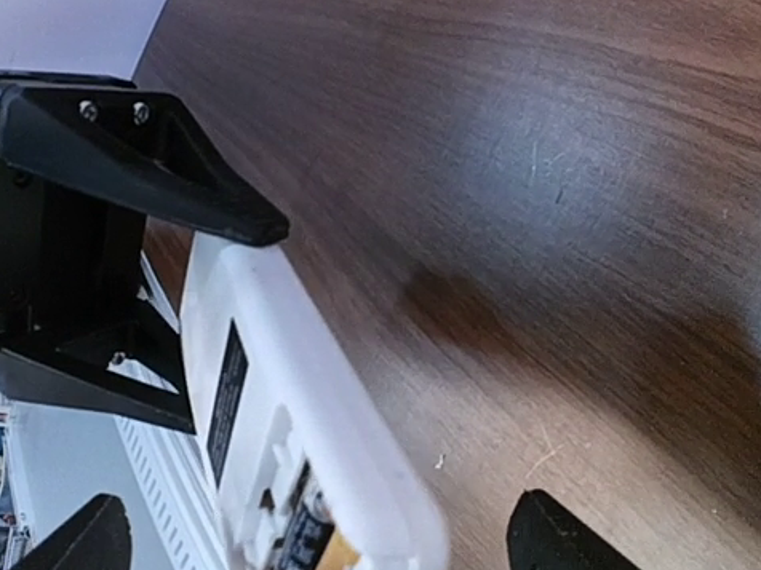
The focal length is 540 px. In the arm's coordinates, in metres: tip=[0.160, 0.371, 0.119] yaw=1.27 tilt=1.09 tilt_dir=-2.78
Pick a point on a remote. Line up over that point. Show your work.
Remote: pixel (301, 403)
Going straight down, the gripper lands at: (320, 529)
Gap right in the picture ≈ 0.018 m (measured parallel to the ground, though from here the point appears left of the landing spot)
Gap up in the picture ≈ 0.023 m
Picture right, in the arm's axes = (cos(yaw), sin(yaw)) = (cos(1.27), sin(1.27)) = (0.296, 0.955)
Picture up, in the arm's axes = (-sin(yaw), cos(yaw)) = (-0.955, 0.296)
Move = gap right * picture right + gap up * picture up = 0.018 * (0.296, 0.955) + 0.023 * (-0.955, 0.296) = (-0.017, 0.024) m
New position = tip + move = (0.160, 0.371) + (-0.017, 0.024) = (0.143, 0.395) m
Length of the move = sqrt((-0.017)^2 + 0.024^2) = 0.029 m
Lined up before moving (within 0.02 m)? 0.029 >= 0.02, so no
